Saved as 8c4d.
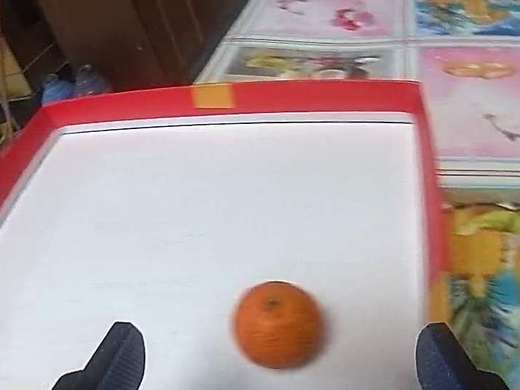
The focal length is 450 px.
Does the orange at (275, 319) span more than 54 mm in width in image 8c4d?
no
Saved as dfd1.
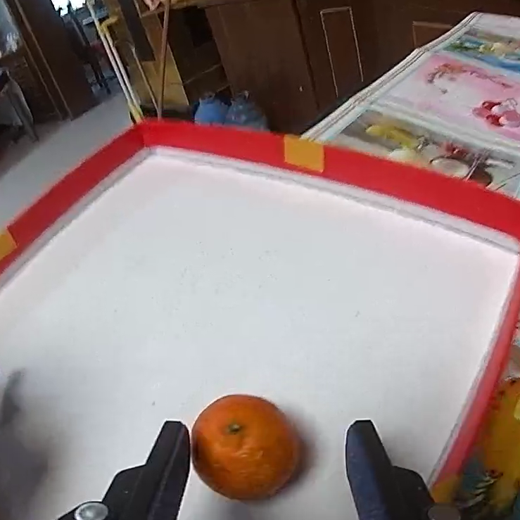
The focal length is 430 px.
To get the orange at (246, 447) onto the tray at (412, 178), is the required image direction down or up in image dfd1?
up
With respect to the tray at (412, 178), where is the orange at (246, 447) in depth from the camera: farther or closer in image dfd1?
closer
